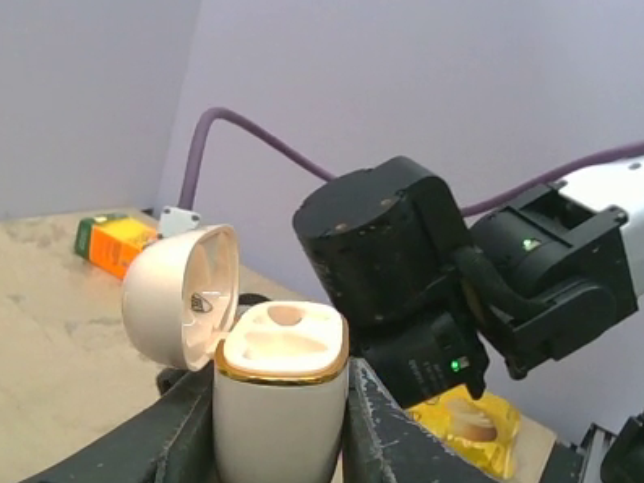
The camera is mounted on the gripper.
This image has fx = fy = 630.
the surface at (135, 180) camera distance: 39 inches.
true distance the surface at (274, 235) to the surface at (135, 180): 10 inches.
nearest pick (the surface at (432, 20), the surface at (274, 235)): The surface at (432, 20).
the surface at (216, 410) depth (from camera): 4 inches.
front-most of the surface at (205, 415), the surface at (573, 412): The surface at (205, 415).
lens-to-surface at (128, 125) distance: 37 inches.
